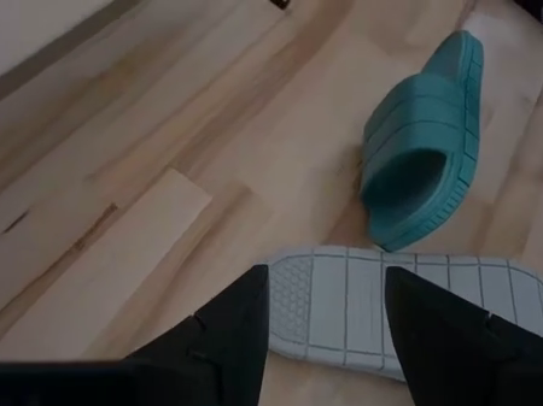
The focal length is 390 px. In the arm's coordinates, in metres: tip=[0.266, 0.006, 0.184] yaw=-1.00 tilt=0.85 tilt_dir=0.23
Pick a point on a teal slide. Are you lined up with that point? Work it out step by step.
Teal slide: pixel (422, 127)
Spot straight below the gripper: (209, 359)
Gap right in the image ≈ 0.120 m
Gap up in the image ≈ 0.152 m
Image right, in the arm's axes = (cos(yaw), sin(yaw)) = (cos(-1.00), sin(-1.00)) = (0.540, -0.841)
Image up, in the arm's axes = (-sin(yaw), cos(yaw)) = (0.841, 0.540)
Move = gap right × image right + gap up × image up = 0.120 × (0.540, -0.841) + 0.152 × (0.841, 0.540) = (0.193, -0.019) m
Goal = tip + move = (0.266, 0.006) + (0.193, -0.019) = (0.459, -0.013) m
Distance to move = √(0.193² + (-0.019)²) = 0.194 m
Lined up (within 0.02 m)? 0.194 ≥ 0.02, so no
